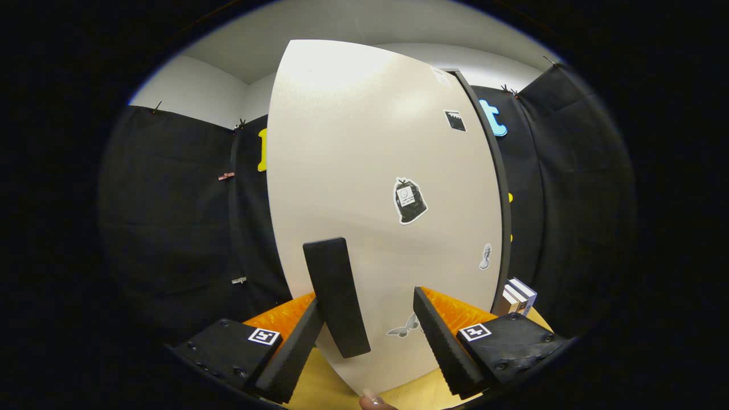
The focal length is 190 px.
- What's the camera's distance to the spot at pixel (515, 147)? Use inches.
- 24.6in.
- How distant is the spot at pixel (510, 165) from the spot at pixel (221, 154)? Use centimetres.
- 148.4cm.
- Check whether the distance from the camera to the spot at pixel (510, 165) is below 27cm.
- No.
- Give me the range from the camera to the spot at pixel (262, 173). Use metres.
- 0.804m.
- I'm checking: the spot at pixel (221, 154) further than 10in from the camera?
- Yes.
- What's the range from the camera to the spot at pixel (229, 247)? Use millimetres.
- 726mm.
